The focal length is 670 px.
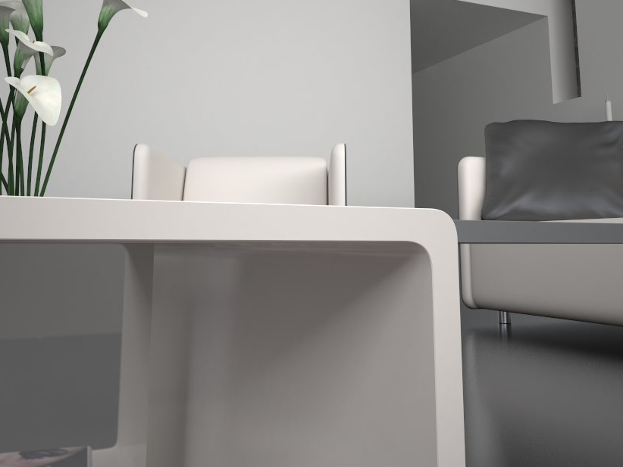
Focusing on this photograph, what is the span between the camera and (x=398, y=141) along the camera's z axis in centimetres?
495

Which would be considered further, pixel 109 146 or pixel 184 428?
pixel 109 146

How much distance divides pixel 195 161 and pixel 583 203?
5.34 ft

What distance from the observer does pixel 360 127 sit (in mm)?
4821

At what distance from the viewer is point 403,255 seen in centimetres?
34

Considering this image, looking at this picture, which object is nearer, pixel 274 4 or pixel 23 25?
pixel 23 25

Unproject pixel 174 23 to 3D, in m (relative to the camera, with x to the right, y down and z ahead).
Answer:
(-0.91, -1.38, 4.27)

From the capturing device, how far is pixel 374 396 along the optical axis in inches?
14.4

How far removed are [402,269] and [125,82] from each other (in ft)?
13.5

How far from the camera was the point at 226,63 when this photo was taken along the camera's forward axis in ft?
14.5

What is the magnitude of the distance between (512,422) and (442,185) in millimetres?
6023

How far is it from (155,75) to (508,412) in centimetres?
352

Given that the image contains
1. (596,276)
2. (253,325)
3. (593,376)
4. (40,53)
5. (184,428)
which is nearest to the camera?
(253,325)

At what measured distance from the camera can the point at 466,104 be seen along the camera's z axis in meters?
6.66

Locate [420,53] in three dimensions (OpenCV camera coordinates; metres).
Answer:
(1.13, -1.86, 6.73)

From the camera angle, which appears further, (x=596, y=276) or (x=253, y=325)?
(x=596, y=276)

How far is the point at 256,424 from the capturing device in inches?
20.3

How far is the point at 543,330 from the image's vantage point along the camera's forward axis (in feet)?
8.04

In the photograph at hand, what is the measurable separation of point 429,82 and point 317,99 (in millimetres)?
2955

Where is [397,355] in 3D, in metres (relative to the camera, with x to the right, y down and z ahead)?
(0.04, 0.06, 0.35)

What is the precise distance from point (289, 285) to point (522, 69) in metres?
5.96

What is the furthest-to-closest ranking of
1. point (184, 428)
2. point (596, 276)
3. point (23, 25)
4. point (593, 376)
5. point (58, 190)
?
point (58, 190)
point (596, 276)
point (593, 376)
point (23, 25)
point (184, 428)

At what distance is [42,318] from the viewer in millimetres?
595
